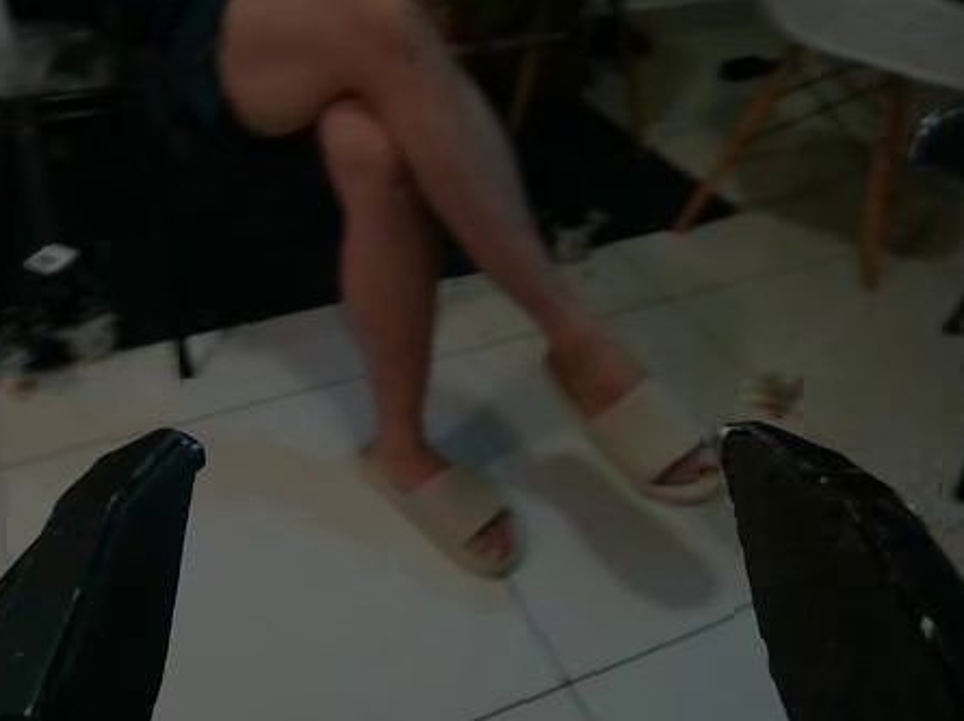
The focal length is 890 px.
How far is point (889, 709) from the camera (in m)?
0.074
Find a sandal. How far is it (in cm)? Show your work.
Location: (458, 505)
Edges: (420, 532), (475, 474)
Span in pixels = √((475 - 420)² + (532 - 474)²) = 80 px
Physical span ≈ 9.7 cm
Depth = focal length × physical span / span in pixels = 890 × 9.7 / 80 = 107.9 cm
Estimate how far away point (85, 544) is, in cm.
8.0
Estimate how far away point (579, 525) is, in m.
1.107
